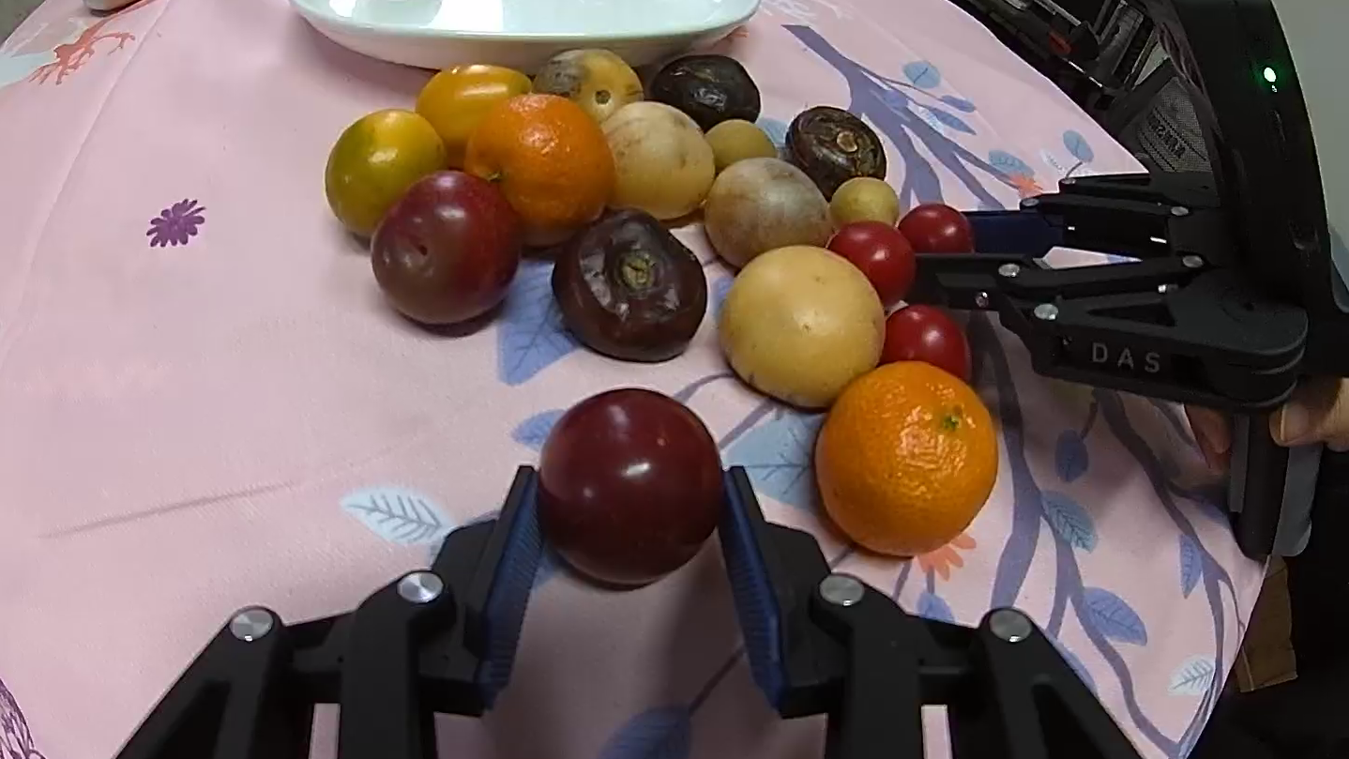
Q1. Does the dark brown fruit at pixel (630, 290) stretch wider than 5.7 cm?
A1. Nope

